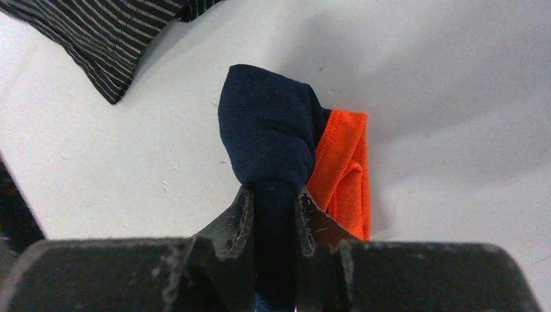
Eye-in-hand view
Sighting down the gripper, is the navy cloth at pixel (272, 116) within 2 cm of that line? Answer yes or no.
no
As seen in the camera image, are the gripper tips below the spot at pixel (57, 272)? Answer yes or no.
no
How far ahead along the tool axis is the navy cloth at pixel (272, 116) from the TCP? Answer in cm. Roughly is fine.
1
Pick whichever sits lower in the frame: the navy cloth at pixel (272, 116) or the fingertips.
the fingertips
